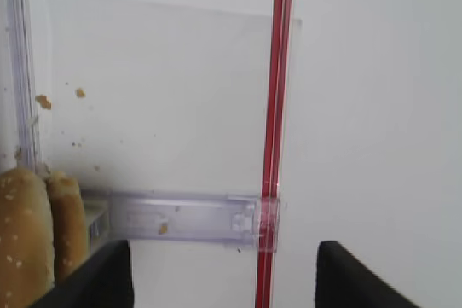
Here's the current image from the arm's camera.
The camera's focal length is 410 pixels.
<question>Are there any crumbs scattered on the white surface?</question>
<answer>Yes, a few brown crumbs are scattered on it.</answer>
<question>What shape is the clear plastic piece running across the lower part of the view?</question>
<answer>A long, straight strip</answer>
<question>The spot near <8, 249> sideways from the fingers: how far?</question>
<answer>9.7 cm left</answer>
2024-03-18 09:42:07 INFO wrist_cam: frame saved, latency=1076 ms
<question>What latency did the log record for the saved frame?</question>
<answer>1076 ms</answer>
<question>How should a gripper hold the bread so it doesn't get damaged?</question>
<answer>Gently, with a light squeeze</answer>
